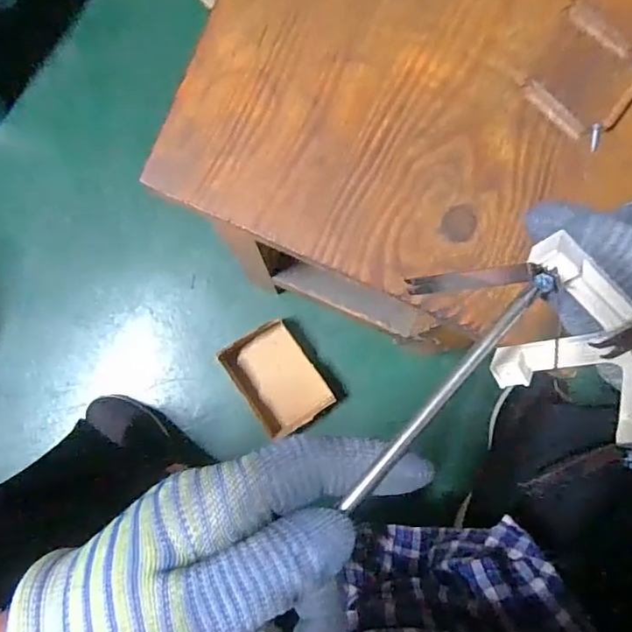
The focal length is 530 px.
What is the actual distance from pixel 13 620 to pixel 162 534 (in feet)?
0.18

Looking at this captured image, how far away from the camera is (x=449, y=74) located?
1.144 ft

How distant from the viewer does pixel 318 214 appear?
0.34 meters

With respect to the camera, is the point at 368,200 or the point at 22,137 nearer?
the point at 368,200

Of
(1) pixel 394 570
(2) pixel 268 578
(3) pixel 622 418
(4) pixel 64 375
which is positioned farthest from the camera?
(4) pixel 64 375

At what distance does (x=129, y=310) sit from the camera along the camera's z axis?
74.3cm

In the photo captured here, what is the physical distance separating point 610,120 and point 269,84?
0.21m

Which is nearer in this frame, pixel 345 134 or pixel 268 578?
pixel 268 578

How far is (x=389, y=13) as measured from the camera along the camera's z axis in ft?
1.16

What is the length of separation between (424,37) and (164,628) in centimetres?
35.0

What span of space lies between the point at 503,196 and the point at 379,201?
7.5 cm

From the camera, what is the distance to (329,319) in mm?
736

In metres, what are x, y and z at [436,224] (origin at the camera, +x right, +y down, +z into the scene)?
(0.072, -0.054, 0.339)

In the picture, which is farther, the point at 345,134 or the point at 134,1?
the point at 134,1

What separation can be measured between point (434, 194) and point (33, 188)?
25.62 inches

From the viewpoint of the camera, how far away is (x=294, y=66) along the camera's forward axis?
1.145 ft

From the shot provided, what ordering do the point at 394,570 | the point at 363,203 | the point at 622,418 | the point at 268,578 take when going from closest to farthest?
the point at 268,578
the point at 622,418
the point at 363,203
the point at 394,570

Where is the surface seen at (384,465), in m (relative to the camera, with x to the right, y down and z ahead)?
(0.024, 0.053, 0.186)

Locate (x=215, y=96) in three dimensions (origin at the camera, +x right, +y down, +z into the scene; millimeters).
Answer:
(-64, -136, 349)

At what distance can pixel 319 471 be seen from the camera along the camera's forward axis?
7.09 inches

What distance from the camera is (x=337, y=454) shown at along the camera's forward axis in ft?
0.60

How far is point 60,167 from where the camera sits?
0.77 m

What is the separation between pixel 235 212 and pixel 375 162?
92 mm
